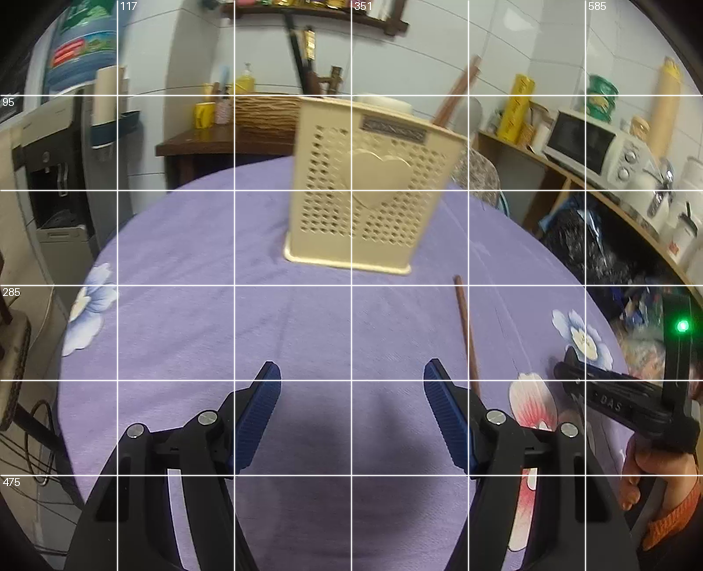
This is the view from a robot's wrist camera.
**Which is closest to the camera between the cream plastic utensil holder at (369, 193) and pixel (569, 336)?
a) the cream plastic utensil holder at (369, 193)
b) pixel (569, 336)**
a

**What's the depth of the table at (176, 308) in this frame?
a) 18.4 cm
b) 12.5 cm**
a

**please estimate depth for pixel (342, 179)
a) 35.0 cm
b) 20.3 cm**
b

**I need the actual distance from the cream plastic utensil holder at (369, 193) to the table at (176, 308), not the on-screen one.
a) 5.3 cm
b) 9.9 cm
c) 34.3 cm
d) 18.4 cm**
d

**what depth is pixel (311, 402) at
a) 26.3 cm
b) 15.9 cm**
b

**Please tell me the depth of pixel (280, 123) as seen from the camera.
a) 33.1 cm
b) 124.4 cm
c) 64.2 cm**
c

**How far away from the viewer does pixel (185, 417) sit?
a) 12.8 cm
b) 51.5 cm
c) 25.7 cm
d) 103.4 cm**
a

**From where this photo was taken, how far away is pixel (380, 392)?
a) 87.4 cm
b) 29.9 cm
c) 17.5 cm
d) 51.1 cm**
c

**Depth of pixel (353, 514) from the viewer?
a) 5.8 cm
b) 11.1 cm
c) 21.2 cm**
b

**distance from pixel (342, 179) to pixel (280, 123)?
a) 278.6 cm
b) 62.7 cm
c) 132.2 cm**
b

